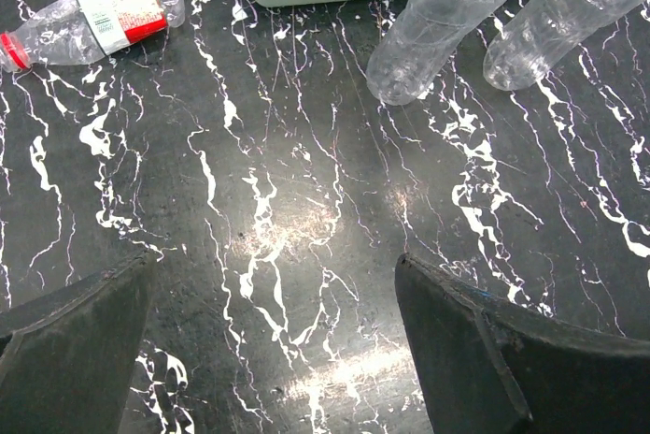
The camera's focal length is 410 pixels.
| required lateral move for the red-label bottle @ (x=111, y=13) | left |
| approach-axis distance from the fingertips to the red-label bottle @ (x=111, y=13) | 0.273 m |
| the red cap @ (x=12, y=50) lateral displacement from the jaws | left by 0.232 m |
